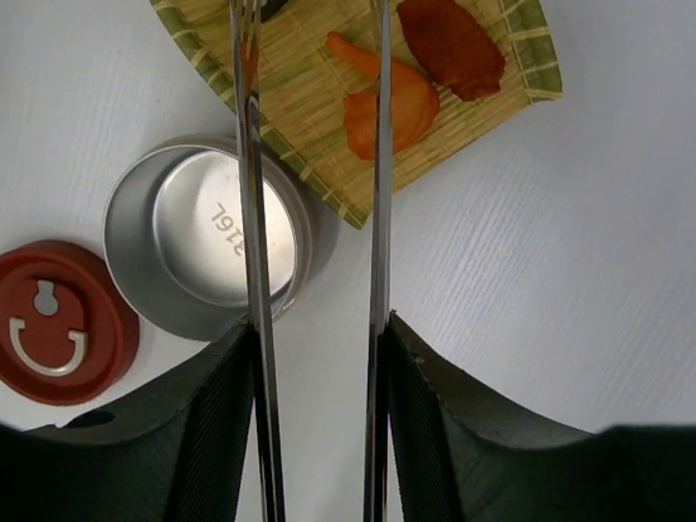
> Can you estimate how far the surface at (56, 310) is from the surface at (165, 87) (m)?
0.165m
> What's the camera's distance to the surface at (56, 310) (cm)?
Depth: 32.1cm.
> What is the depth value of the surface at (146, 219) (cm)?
Maybe 30.0cm.
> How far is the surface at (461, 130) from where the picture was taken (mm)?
259mm.
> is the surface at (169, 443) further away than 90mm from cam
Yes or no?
No.
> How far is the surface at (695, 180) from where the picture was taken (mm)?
Roughly 276mm from the viewpoint.
